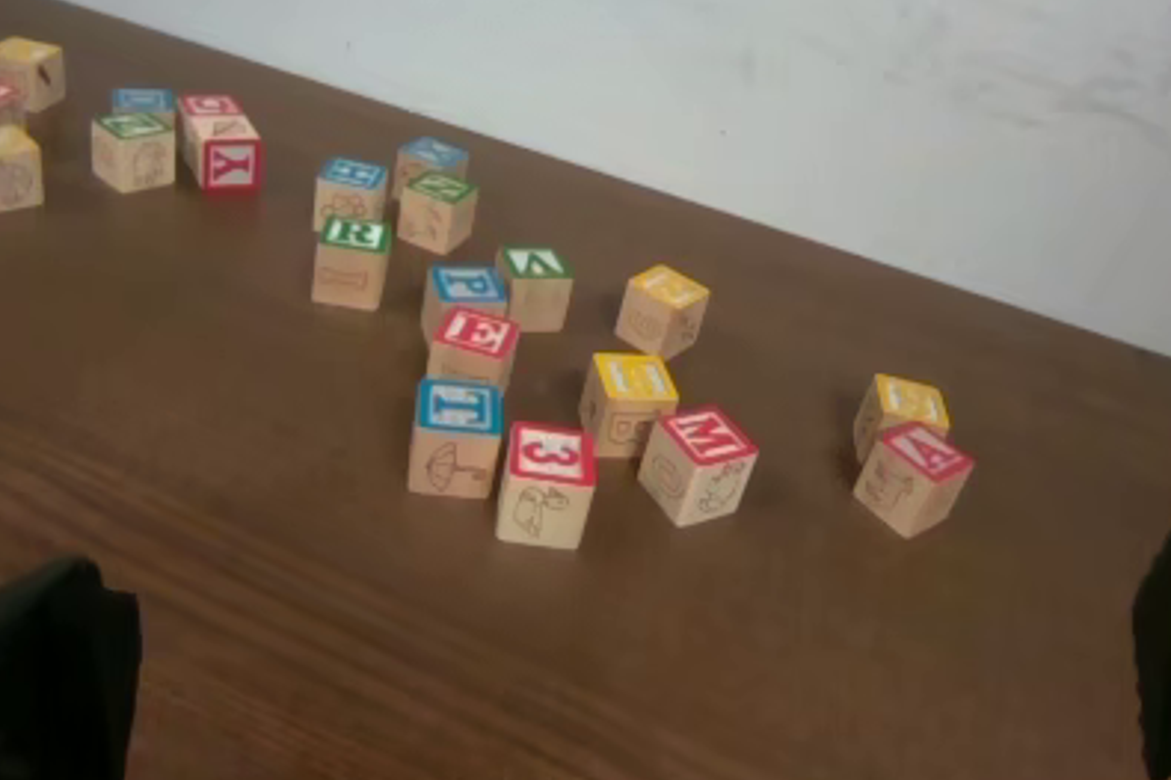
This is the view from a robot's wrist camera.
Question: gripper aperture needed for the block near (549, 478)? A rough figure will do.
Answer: 3 cm

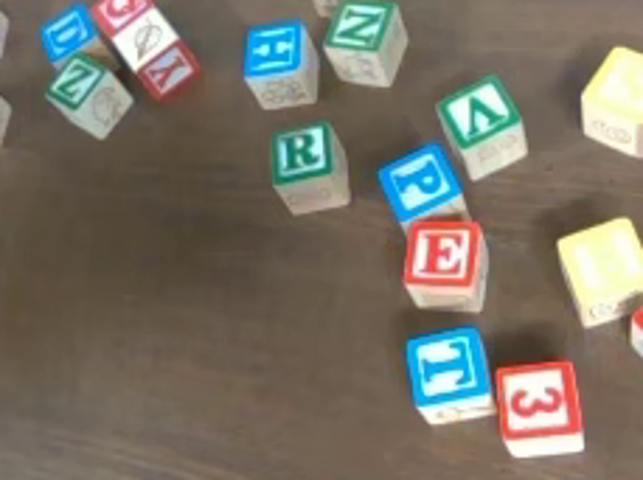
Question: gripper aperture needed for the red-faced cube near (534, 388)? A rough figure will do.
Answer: 3 cm

